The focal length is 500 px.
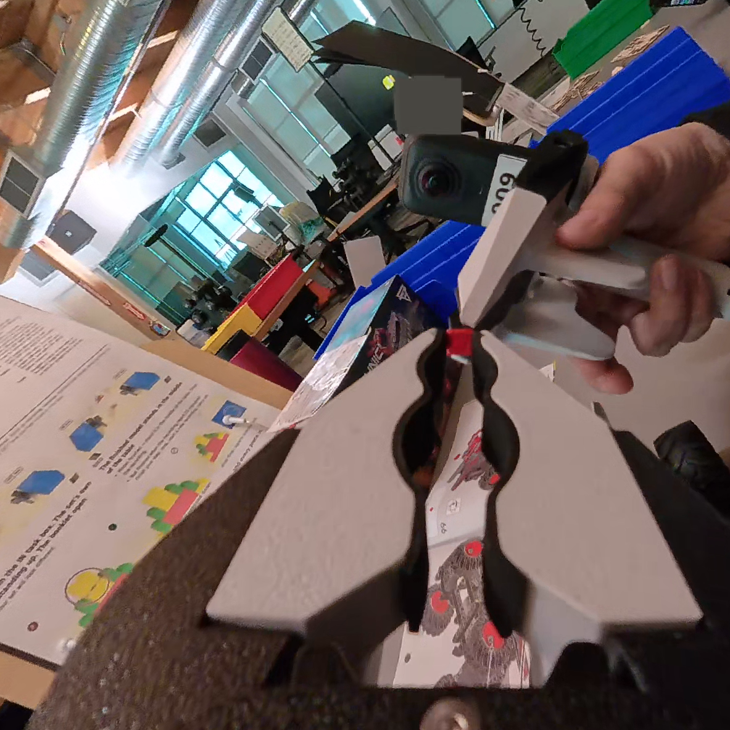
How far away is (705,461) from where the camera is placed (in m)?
0.230

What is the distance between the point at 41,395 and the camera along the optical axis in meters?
0.557

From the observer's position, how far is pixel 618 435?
8.8 centimetres

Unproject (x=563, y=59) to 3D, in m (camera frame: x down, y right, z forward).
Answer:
(-0.938, 0.627, 1.498)

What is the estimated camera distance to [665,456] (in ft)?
0.816

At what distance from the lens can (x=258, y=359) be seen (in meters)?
0.736

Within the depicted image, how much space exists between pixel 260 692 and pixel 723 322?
418 millimetres

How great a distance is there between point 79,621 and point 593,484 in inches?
18.99

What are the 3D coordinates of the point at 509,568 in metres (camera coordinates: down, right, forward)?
(0.029, 0.021, 0.067)

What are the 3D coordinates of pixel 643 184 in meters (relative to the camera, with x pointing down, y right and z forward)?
(-0.073, 0.115, 0.189)

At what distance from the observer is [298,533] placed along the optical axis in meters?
0.077

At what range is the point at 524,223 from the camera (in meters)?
0.168

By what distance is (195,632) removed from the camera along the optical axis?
0.217 ft

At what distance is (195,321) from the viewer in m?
2.615
